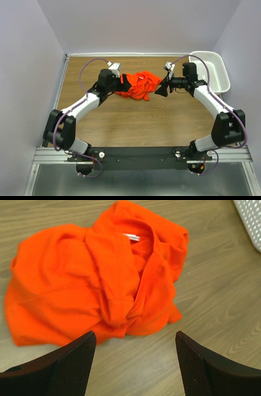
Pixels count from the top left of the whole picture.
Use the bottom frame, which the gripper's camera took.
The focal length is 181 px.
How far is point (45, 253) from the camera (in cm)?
21.7
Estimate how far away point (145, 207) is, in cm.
36.7
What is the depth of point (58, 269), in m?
0.22
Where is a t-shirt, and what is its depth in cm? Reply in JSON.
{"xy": [94, 278], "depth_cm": 22.8}
